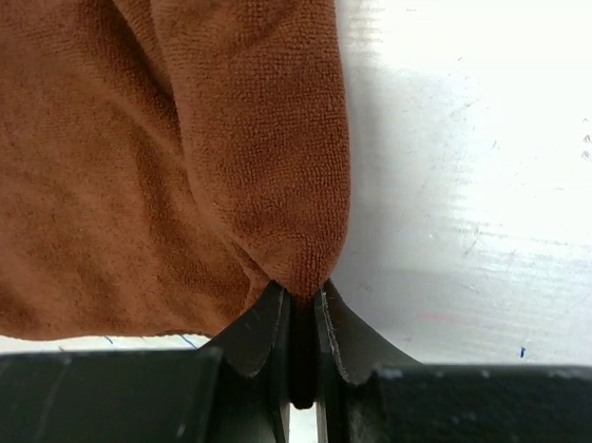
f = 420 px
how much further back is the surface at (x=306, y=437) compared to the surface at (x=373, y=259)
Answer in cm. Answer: Roughly 3.3 centimetres
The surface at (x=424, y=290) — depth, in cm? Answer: Roughly 15.1 centimetres
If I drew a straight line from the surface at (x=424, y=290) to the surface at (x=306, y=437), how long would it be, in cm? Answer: Roughly 9.1 centimetres
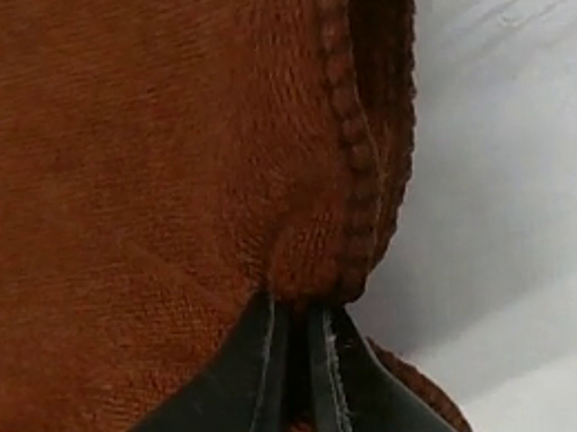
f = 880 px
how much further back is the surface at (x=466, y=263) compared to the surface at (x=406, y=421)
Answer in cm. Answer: Roughly 10.4 centimetres
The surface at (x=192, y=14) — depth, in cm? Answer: Roughly 15.1 centimetres
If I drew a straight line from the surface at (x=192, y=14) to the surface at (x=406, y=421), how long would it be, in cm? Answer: Roughly 8.8 centimetres
